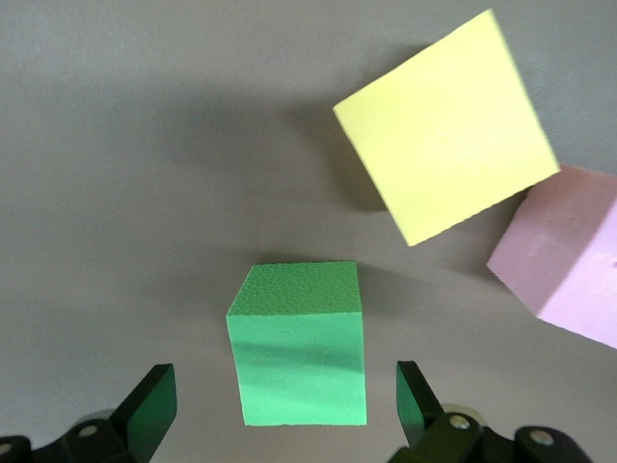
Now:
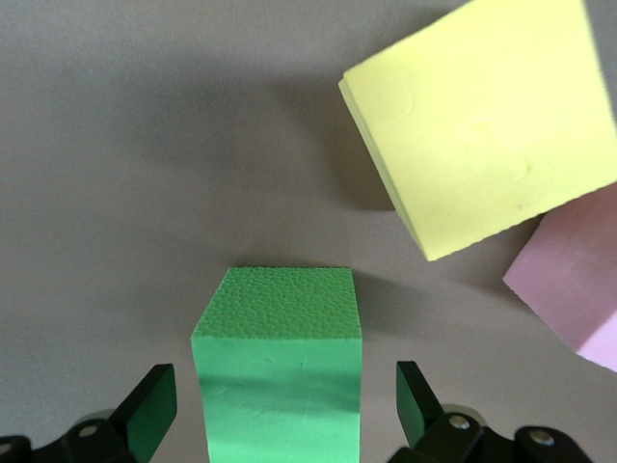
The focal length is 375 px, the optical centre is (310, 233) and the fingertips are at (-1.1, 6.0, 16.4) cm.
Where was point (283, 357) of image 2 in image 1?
[299, 330]
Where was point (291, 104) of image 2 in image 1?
[298, 127]
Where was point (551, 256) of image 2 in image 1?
[522, 241]
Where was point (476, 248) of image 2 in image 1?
[455, 237]
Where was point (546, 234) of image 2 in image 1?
[518, 225]
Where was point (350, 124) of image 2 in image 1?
[346, 142]
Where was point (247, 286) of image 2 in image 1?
[268, 278]
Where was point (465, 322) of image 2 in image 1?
[456, 304]
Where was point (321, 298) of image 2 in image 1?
[329, 284]
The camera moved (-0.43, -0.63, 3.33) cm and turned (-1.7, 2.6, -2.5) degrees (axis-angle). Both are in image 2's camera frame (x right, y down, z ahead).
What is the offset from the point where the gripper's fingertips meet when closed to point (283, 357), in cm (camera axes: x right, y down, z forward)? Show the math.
Same point in image 1: (299, 330)
Lens distortion: small
Without the rotation = (299, 330) rotated by (1.7, -2.6, 2.5) degrees = (278, 318)
Parallax in y = 318 - 357 = -39 px
Pixels from centre = 318 - 233 = 85 px
Depth = (focal length * move down - pixels from centre * move ahead) / parallax = (375 * (-0.63) - 85 * 3.33) / (-39) = (-236.25 - 283.05) / (-39) = -519.3 / (-39) = 13.3 cm
Right of the camera = (x - centre x) * depth / focal length = (283 - 310) * 13.3 / 375 = -1.0 cm
Down from the camera = (y - centre y) * depth / focal length = (357 - 233) * 13.3 / 375 = 4.4 cm
From the fingertips = (right, down, depth) - fingertips = (-1.0, 4.4, 13.3) - (-1.1, 6.0, 16.4) = (0.1, -1.6, -3.1) cm
Between the fingers? no
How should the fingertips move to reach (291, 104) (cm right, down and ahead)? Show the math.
Same point in image 1: (298, 127)
Lens distortion: small
Without the rotation = (298, 127) rotated by (1.7, -2.6, 2.5) degrees = (286, 114)
Parallax in y = 114 - 104 = 10 px
Pixels from centre = 114 - 233 = -119 px
Depth = (focal length * move down - pixels from centre * move ahead) / parallax = (375 * (-0.63) - (-119) * 3.33) / 10 = (-236.25 - (-396.27)) / 10 = 160.02 / 10 = 16.0 cm
Right of the camera = (x - centre x) * depth / focal length = (291 - 310) * 16.0 / 375 = -0.8 cm
Down from the camera = (y - centre y) * depth / focal length = (104 - 233) * 16.0 / 375 = -5.5 cm
From the fingertips = (right, down, depth) - fingertips = (-0.8, -5.5, 16.0) - (-1.1, 6.0, 16.4) = (0.3, -11.5, -0.4) cm
Between the fingers? no
